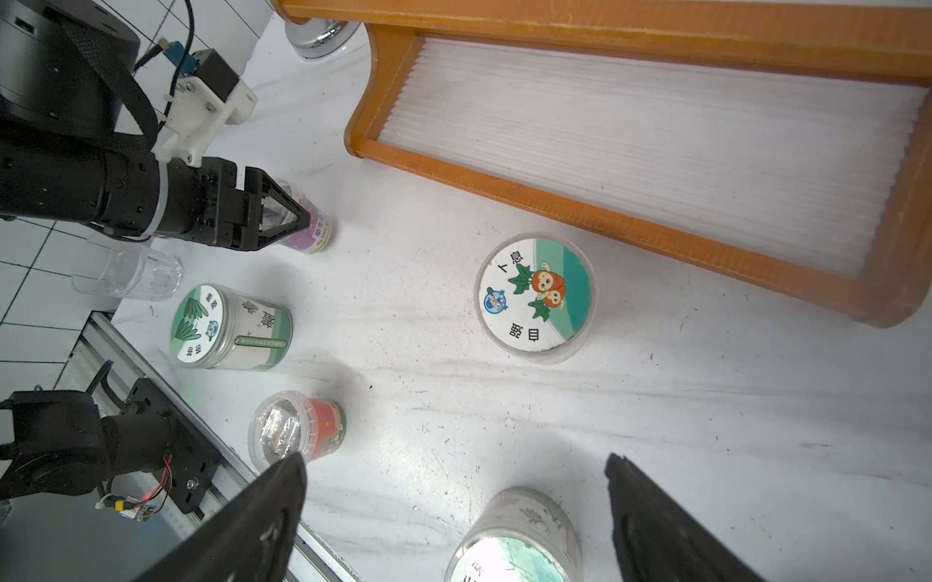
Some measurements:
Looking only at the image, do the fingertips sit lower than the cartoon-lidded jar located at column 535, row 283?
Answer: Yes.
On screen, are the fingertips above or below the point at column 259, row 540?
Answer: In the shot, the fingertips are above the point at column 259, row 540.
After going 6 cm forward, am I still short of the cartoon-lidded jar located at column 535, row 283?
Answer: yes
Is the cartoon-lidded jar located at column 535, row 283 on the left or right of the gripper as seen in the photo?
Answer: That's right.
